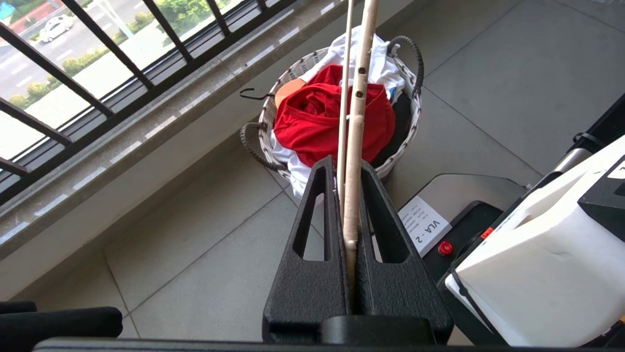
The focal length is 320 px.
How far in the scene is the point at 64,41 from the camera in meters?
0.717

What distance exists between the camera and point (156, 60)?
0.882 metres

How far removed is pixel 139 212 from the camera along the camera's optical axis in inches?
42.52

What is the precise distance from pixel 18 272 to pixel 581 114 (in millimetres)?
1798

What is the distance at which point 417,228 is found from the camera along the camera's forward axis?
0.695 metres

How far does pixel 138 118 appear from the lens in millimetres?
917

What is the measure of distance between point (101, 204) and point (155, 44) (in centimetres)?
49.5

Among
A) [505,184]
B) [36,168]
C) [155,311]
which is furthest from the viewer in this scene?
[155,311]

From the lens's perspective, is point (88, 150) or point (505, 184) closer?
point (505, 184)

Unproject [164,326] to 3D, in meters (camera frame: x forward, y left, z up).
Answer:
(0.967, 0.456, -0.450)

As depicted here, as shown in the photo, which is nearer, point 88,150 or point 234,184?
point 88,150

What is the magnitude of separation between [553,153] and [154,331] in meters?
1.340

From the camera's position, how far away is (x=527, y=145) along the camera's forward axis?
3.287 feet

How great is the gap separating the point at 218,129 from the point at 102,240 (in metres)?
0.544

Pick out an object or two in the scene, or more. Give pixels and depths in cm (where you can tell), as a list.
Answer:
- garment (312, 122): 65.4 cm
- hanger (358, 98)

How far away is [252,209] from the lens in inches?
42.03

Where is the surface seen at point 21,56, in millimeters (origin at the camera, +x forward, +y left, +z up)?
(684, 630, 261)

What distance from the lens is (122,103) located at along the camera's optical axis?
2.848 feet
